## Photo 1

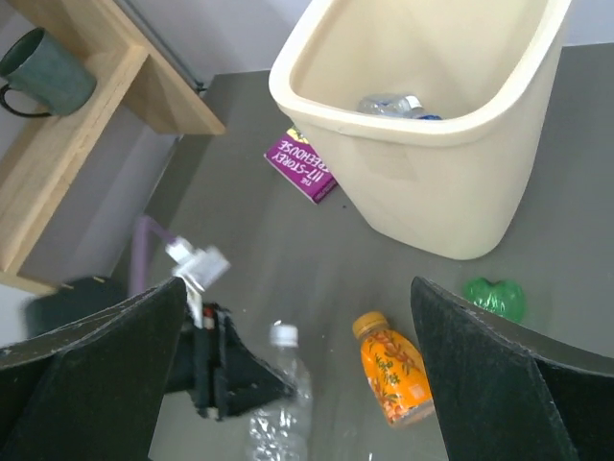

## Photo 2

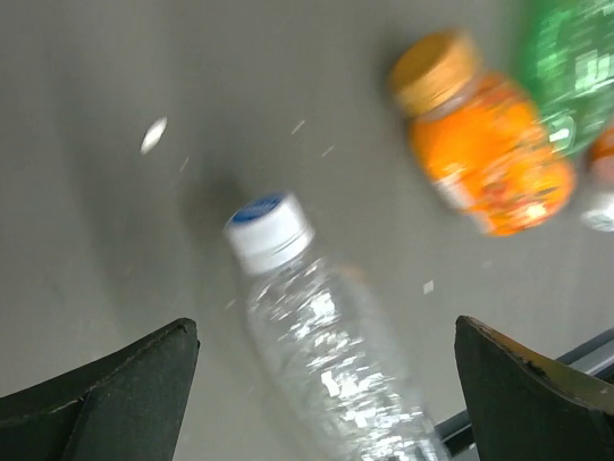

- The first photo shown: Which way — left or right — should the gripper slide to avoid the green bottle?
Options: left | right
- left
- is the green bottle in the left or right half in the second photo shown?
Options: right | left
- right
